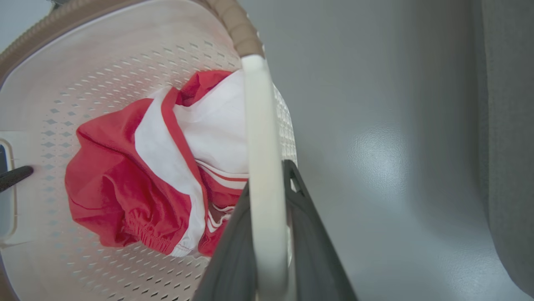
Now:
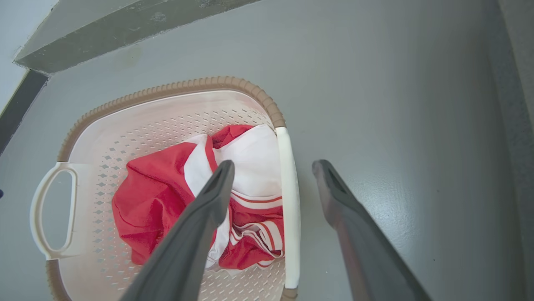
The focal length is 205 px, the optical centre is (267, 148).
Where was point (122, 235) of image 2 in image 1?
[75, 219]
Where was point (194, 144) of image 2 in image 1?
[150, 102]
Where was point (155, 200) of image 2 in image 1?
[104, 178]
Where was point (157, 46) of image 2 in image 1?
out of view
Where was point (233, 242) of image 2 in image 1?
[211, 229]
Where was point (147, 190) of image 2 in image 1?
[100, 163]
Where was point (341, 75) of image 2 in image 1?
out of view
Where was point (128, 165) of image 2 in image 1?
[79, 131]
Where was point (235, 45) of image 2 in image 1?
out of view
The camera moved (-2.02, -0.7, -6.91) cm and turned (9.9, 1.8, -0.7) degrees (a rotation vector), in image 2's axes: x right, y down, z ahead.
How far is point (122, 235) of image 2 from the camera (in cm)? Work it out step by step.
Match in image 1: (75, 219)
Lens distortion: too large to triangulate
Estimated depth ≈ 24.3 cm
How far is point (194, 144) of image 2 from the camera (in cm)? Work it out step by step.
Match in image 1: (150, 102)
Lens distortion: small
Corrected for the turn = (150, 102) rotated by (-9.9, -1.8, 0.7) degrees = (145, 136)
Shift in x = 145 - 194 = -49 px
Pixels from centre = 145 - 267 = -122 px
Depth = (focal length × move right - pixels from centre × move ahead) / shift = (205 × (-2.02) - (-122) × (-6.91)) / (-49) = (-414.1 - 843.02) / (-49) = -1257.12 / (-49) = 25.7 cm
